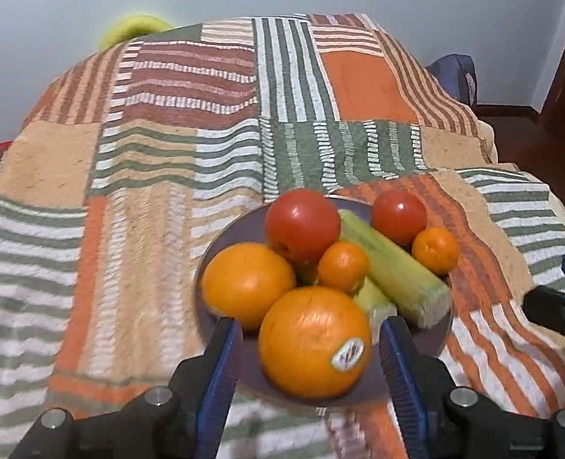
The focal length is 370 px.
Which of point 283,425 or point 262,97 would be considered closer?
point 283,425

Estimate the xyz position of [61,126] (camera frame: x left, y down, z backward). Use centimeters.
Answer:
(26.9, -12.3, -37.4)

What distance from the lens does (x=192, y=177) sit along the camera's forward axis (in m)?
0.366

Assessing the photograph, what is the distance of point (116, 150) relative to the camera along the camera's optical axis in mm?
369

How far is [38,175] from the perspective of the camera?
0.330 meters

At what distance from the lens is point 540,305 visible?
0.434 ft

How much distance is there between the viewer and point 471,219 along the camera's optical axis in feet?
1.074

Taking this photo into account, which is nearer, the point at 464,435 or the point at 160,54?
the point at 464,435

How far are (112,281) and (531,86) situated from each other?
2.331 metres

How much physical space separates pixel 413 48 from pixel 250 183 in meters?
1.400

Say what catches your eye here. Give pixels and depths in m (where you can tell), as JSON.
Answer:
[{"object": "striped patchwork blanket", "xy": [30, 265], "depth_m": 0.273}, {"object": "large stickered orange", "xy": [315, 341], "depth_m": 0.190}, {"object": "dark purple plate", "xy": [244, 362]}, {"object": "small mandarin", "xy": [341, 265], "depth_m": 0.222}, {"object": "big tomato", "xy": [302, 225], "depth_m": 0.230}]

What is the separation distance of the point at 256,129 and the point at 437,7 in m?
1.366

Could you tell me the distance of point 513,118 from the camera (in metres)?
1.806

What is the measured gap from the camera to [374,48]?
22.46 inches

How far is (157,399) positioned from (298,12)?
137.3 centimetres

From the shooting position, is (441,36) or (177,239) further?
(441,36)

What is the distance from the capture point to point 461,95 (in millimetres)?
1282

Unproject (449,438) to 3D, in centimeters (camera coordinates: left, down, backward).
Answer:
(-3.6, 4.6, -6.5)
